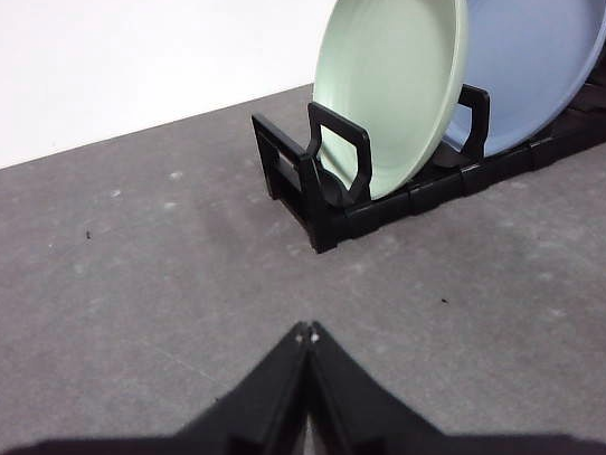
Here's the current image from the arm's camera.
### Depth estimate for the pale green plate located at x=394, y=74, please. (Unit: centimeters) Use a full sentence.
From the viewpoint of this photo, the pale green plate located at x=394, y=74 is 40.6 centimeters away.

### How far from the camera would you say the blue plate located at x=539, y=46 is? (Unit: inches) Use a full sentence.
Seen from the camera, the blue plate located at x=539, y=46 lies at a depth of 16.3 inches.

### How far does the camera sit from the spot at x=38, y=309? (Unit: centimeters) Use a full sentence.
The estimated depth of the spot at x=38, y=309 from the camera is 37.8 centimeters.

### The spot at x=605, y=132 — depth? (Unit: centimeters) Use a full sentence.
The spot at x=605, y=132 is at a depth of 44.2 centimeters.

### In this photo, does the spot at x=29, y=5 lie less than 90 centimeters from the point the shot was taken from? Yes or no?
yes

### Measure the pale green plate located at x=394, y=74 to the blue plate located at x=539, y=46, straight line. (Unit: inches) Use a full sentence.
distance from the pale green plate located at x=394, y=74 to the blue plate located at x=539, y=46 is roughly 4.8 inches

